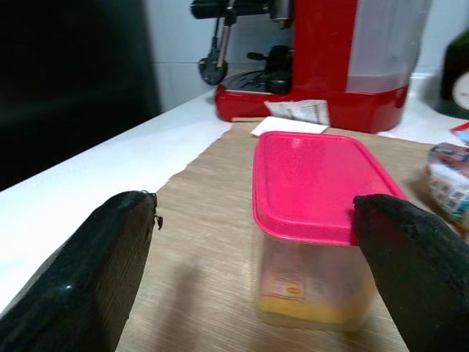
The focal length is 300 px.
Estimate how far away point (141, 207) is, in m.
0.085
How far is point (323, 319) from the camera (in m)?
0.137
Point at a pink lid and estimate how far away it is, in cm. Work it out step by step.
Position in the image: (308, 177)
Edges: (253, 184), (404, 194)
Size in pixels = √((404 - 253)² + (194 - 184)²) = 151 px
Actual size ≈ 6.3 cm
Depth = focal length × actual size / size in pixels = 300 × 6.3 / 151 = 12.5 cm
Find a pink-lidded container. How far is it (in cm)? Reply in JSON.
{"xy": [315, 284], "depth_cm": 12.5}
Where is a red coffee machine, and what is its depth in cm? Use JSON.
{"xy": [350, 61], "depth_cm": 33.1}
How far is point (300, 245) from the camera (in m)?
0.113
